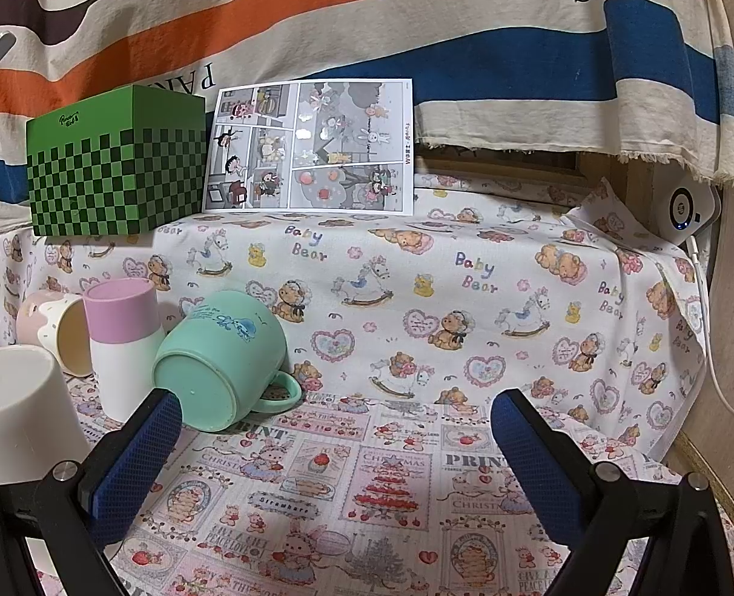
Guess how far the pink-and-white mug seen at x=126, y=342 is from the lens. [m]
Approx. 0.238 meters
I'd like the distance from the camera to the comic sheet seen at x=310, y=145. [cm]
Approx. 36.4 centimeters
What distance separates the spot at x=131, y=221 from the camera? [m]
Approx. 0.269 meters
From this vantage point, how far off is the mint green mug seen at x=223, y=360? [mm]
Approx. 234 millimeters
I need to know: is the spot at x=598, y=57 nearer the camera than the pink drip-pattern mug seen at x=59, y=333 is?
Yes
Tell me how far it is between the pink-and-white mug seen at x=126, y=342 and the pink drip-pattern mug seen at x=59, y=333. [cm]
Approx. 10.4 centimeters
